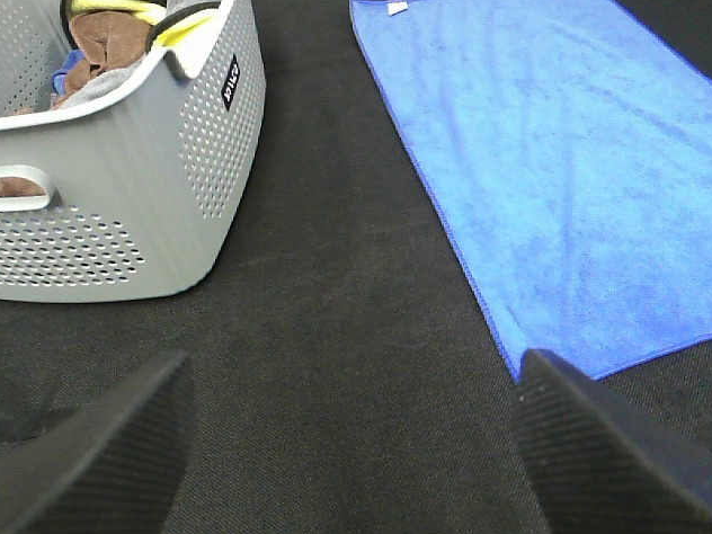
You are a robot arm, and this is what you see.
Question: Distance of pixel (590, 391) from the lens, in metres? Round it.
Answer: around 0.10 metres

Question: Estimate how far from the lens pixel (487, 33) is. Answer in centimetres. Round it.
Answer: around 66 centimetres

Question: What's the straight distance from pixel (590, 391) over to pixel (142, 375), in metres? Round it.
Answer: around 0.08 metres

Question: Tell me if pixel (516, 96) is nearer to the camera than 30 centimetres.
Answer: no

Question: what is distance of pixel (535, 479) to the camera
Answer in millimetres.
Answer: around 113 millimetres

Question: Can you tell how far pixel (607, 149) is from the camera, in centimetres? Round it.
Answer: around 52 centimetres

